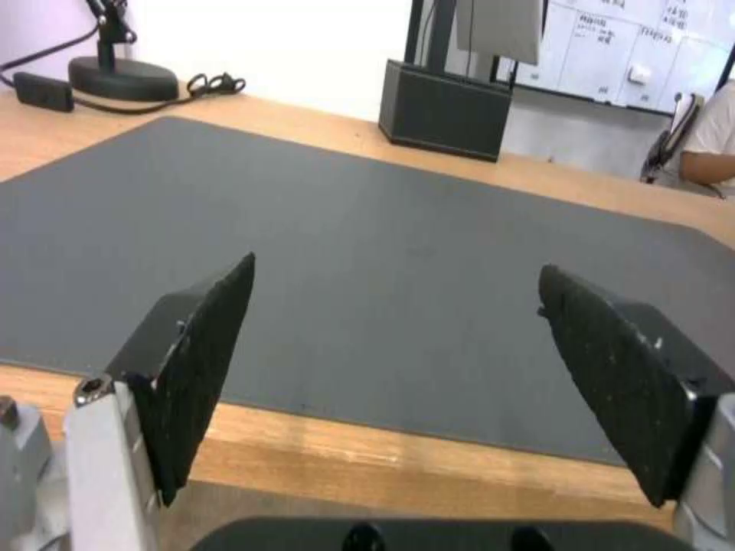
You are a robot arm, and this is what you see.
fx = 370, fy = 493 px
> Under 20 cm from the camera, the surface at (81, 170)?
no
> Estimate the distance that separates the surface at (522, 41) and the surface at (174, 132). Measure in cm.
~162 cm
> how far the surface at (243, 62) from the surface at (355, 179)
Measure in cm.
~44 cm
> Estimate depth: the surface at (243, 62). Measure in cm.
~74 cm
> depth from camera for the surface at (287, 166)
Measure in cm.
~44 cm
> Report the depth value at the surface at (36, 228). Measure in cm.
~24 cm
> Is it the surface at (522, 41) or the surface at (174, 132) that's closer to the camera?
the surface at (174, 132)
